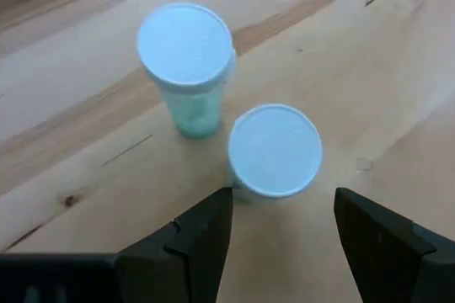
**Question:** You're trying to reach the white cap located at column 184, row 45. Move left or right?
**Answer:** left

